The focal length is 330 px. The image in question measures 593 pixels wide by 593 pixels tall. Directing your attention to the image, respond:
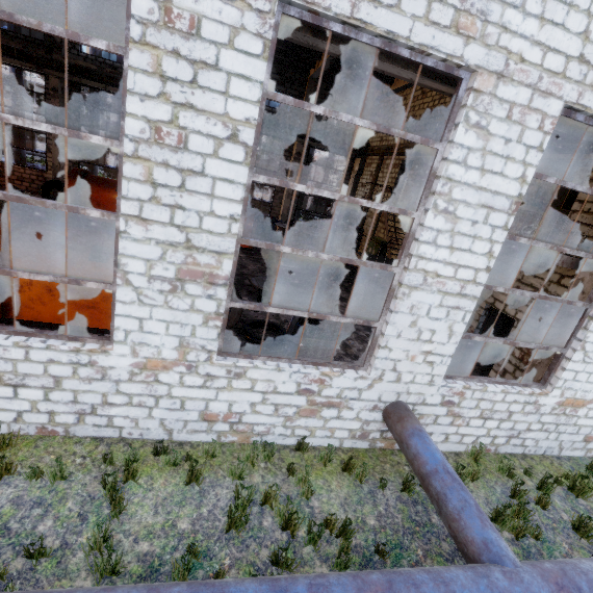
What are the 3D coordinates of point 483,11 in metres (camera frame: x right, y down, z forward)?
(2.48, -3.79, 4.40)

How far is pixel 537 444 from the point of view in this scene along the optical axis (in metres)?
8.13

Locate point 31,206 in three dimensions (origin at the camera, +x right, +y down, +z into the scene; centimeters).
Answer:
(-1267, -431, 1584)

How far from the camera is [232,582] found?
10.7 feet

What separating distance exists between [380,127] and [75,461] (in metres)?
7.01

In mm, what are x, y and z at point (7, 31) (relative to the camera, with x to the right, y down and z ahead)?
(-14921, -13692, 17017)

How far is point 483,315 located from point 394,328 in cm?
632

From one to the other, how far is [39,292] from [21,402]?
10.2 feet

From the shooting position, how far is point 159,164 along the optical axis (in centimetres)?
441

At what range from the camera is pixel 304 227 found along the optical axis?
23.7 m

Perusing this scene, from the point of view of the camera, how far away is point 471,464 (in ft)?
24.3

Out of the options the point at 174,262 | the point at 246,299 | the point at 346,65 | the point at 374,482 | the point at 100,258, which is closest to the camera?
the point at 174,262

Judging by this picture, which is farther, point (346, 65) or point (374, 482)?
point (346, 65)

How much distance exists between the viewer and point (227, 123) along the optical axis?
14.3 feet

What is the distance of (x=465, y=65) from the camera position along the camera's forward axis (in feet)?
15.1

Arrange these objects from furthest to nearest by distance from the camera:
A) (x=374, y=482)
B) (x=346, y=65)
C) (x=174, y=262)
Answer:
(x=346, y=65), (x=374, y=482), (x=174, y=262)

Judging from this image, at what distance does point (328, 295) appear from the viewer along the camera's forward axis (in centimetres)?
1465

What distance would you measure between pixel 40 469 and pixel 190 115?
18.5 ft

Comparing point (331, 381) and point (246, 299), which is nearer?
point (331, 381)

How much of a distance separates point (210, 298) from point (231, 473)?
9.95 feet

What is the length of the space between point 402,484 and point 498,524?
69.5 inches

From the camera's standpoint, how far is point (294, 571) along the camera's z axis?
457cm

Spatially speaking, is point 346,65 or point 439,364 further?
point 346,65
